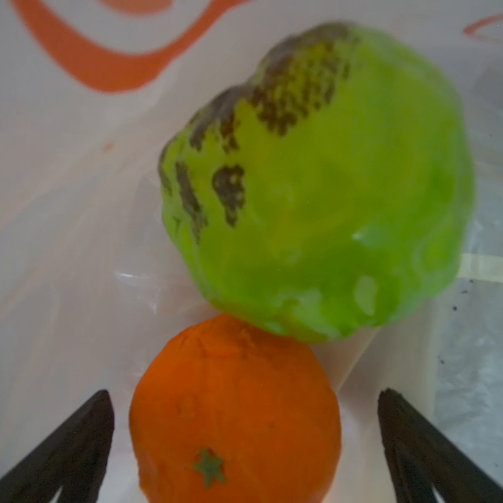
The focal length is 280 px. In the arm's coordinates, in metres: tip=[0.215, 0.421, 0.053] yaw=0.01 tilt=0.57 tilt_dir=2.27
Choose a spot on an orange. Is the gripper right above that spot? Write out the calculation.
Orange: pixel (237, 426)
Spot straight below the gripper: (246, 405)
Error right in the picture ≈ 0.004 m
Error up in the picture ≈ 0.005 m (as if seen from straight overhead; perspective puts the point's pixel below the landing spot)
Picture right, in the arm's axes = (cos(yaw), sin(yaw)) = (cos(0.01), sin(0.01)) = (1.000, 0.010)
Picture up, in the arm's axes = (-sin(yaw), cos(yaw)) = (-0.010, 1.000)
Move = error right · picture right + error up · picture up = 0.004 · (1.000, 0.010) + 0.005 · (-0.010, 1.000) = (0.004, 0.005) m
Target = tip + move = (0.215, 0.421) + (0.004, 0.005) = (0.219, 0.426) m
Length of the move = √(0.004² + 0.005²) = 0.006 m
Lined up (within 0.02 m)? 0.006 < 0.02, so yes
